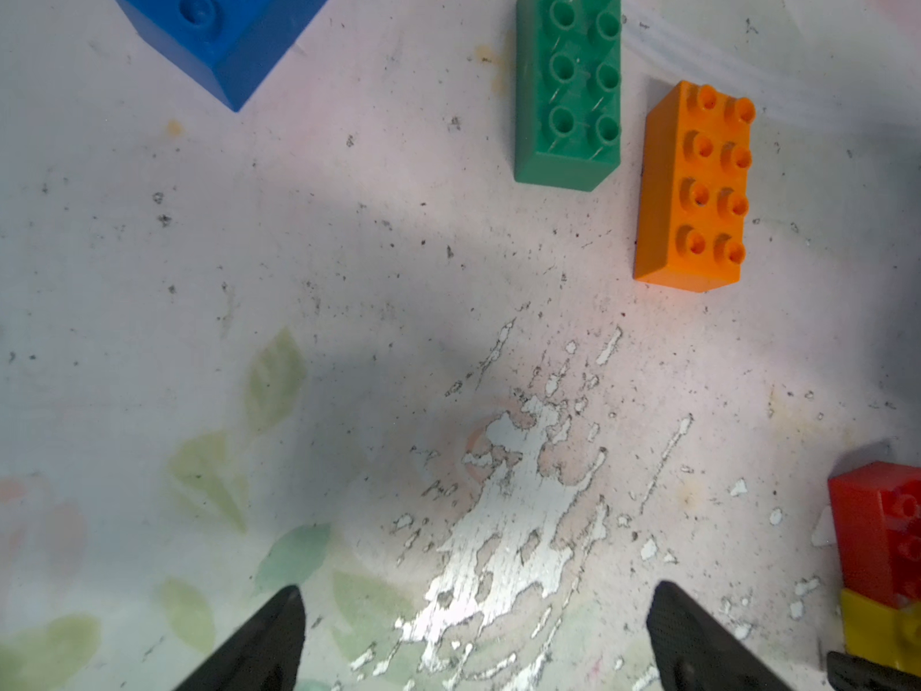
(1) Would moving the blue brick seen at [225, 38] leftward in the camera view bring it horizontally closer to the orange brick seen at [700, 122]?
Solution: no
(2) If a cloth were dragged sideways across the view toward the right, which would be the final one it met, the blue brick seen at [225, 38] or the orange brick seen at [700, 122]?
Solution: the orange brick
